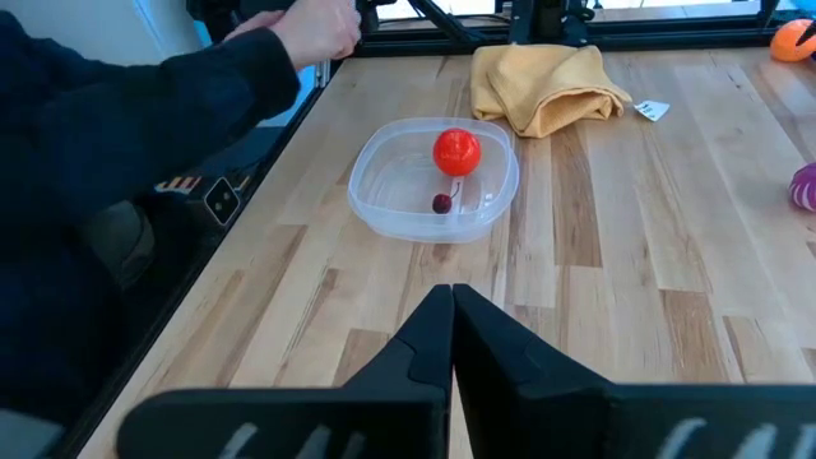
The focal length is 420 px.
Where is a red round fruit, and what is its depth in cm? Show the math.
Pixel: (457, 148)
Opposite edges: (434, 152), (480, 152)
Size in pixels = 480 − 434 = 46 px
Actual size ≈ 5.1 cm
Distance from the camera = focal length × actual size ÷ size in pixels = 420 × 5.1 ÷ 46 = 46.6 cm
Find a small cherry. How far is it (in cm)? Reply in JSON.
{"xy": [443, 202], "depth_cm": 44.9}
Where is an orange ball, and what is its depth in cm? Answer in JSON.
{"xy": [788, 51], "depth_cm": 59.8}
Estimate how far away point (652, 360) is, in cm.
32.6
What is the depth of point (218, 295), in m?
0.417
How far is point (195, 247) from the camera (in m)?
0.496
